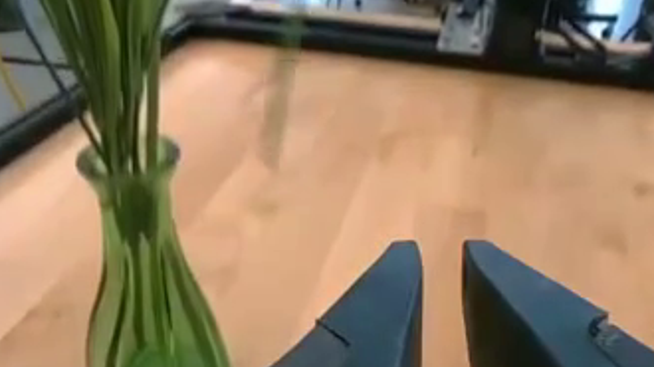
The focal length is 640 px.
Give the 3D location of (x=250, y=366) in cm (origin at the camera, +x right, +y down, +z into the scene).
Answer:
(-3.7, 8.9, 32.0)

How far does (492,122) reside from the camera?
579 mm

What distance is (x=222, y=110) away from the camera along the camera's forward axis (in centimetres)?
58.3

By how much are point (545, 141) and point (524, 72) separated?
15.6 cm

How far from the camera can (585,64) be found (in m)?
0.667

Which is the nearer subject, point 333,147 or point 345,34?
point 333,147

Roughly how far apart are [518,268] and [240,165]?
1.363 feet

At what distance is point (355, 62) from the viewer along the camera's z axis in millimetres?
701

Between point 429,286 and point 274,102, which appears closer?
point 429,286

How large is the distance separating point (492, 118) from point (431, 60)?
0.457 feet

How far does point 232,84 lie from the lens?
63.9cm

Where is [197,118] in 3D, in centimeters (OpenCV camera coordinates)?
(-11.1, -5.7, 56.9)

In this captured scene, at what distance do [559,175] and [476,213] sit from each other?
98 millimetres

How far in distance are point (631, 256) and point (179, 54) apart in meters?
0.503

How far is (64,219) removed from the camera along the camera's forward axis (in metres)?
0.429

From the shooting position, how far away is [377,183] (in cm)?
48.0

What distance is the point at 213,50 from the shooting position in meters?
0.715

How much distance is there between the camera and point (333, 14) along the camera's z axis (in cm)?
79.1

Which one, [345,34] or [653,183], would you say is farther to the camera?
[345,34]

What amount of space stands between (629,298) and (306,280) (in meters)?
0.192

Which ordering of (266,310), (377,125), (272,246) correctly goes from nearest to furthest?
(266,310)
(272,246)
(377,125)

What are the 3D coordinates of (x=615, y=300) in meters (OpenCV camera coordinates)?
(0.170, 0.069, 0.367)

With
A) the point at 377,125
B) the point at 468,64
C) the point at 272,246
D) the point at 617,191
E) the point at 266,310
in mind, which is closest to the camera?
the point at 266,310
